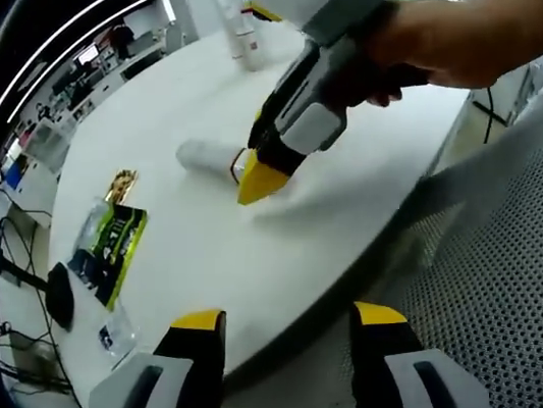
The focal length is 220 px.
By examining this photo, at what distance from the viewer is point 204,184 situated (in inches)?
8.37

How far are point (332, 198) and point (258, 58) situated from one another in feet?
1.054

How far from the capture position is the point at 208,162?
191 mm

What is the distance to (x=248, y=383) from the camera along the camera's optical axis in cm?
11.0

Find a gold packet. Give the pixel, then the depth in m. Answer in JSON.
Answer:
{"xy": [122, 185], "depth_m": 0.252}

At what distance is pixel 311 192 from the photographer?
18.0cm

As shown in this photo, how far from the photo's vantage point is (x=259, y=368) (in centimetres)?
11.5

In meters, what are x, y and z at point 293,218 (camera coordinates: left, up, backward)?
(-0.018, -0.012, -0.170)

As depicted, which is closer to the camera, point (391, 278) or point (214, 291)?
point (391, 278)

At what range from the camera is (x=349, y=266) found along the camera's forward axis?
140 millimetres

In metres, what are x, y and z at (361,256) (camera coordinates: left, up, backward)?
(-0.064, -0.038, -0.142)

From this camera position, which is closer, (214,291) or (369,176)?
(214,291)

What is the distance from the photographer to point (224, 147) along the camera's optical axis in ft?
0.625

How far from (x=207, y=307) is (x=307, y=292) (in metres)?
0.075

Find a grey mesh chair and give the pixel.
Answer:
[530,270]

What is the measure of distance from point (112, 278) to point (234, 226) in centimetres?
15.1

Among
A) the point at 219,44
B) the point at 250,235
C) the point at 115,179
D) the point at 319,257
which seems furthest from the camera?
the point at 219,44

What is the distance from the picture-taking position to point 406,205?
0.159 m

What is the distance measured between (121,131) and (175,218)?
1.122ft
